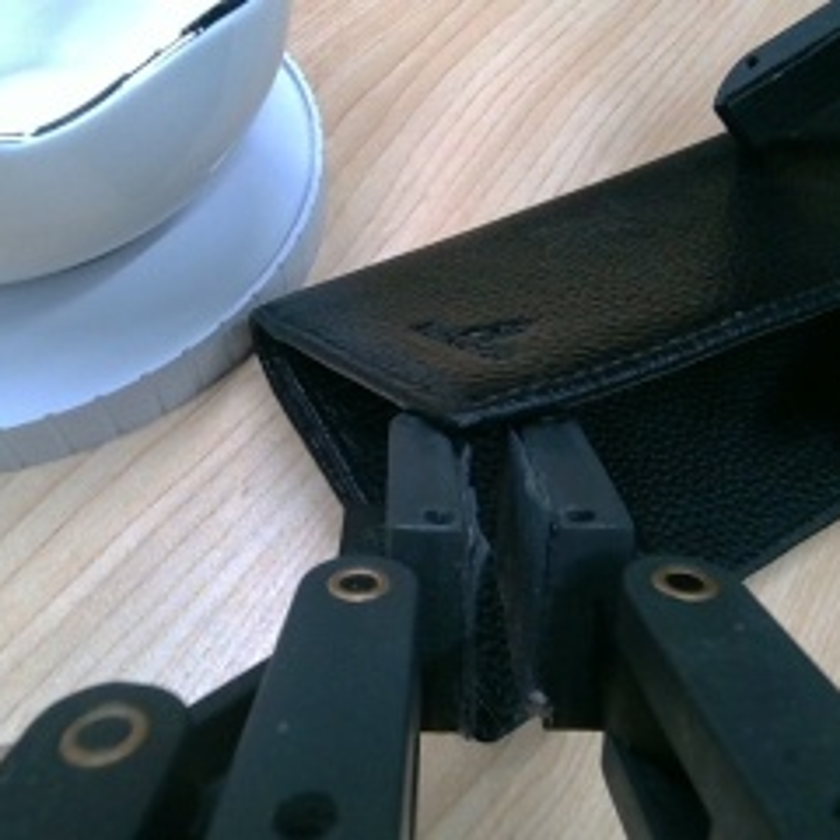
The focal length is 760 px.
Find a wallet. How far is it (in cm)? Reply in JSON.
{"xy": [673, 309], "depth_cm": 11.1}
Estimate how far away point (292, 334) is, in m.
0.143
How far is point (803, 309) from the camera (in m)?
0.107
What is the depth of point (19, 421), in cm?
15.0
